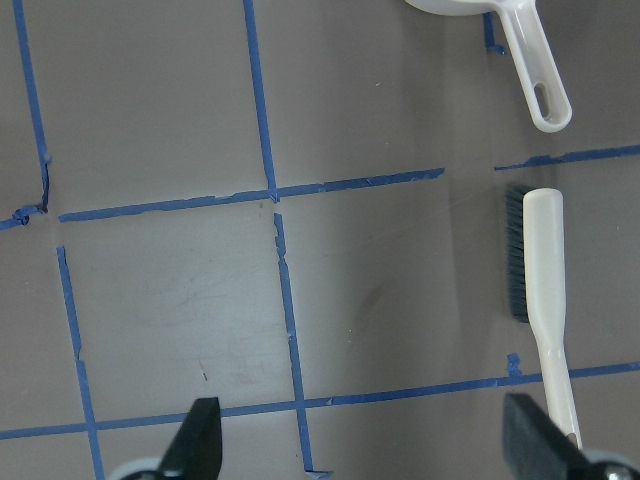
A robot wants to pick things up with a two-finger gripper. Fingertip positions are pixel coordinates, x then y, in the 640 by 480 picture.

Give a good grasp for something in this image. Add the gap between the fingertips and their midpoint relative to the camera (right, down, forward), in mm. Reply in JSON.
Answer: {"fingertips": [[505, 319], [573, 286]], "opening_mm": 76, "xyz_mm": [218, 63, 484]}

